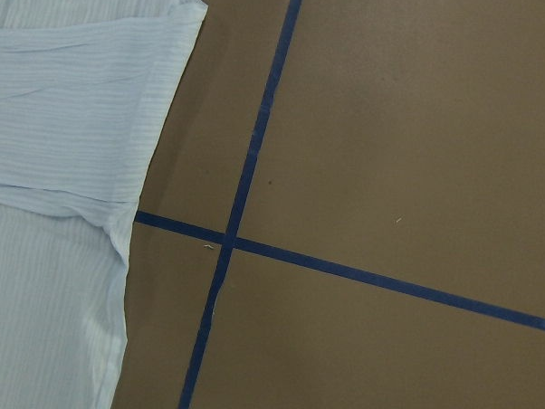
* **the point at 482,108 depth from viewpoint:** 0.35 m.
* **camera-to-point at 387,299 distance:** 0.36 m.
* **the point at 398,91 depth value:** 0.35 m.
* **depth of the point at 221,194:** 0.36 m.
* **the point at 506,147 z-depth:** 0.35 m.
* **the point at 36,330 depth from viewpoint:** 0.36 m.
